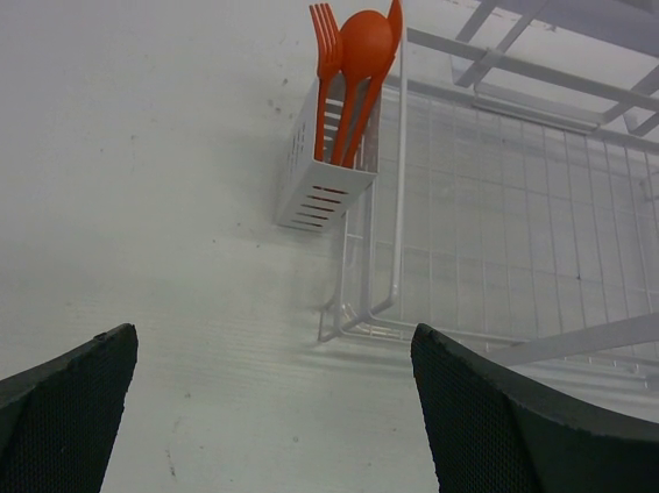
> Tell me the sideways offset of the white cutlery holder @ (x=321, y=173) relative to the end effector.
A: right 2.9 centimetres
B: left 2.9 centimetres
A
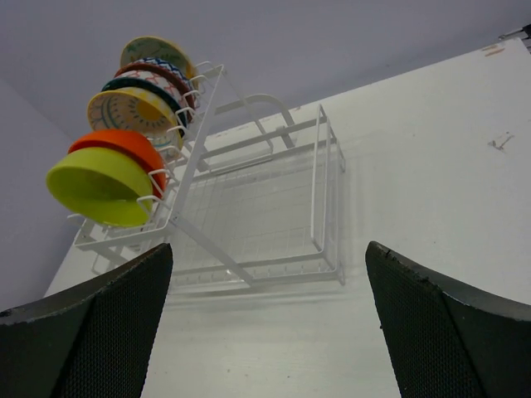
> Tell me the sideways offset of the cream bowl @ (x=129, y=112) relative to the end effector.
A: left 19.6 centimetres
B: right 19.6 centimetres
A
